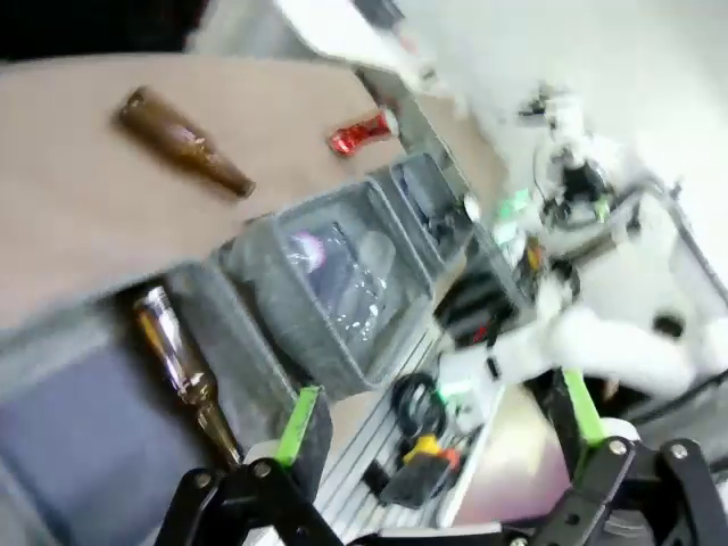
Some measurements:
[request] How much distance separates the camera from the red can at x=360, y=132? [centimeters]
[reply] 72.0 centimeters.
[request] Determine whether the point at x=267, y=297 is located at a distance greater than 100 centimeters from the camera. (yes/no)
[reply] No.
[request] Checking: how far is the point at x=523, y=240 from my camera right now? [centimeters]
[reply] 190.3 centimeters.
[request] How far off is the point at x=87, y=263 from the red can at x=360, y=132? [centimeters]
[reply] 53.2 centimeters.
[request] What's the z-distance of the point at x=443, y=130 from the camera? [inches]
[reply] 71.4 inches.
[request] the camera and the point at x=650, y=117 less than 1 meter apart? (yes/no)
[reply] No.
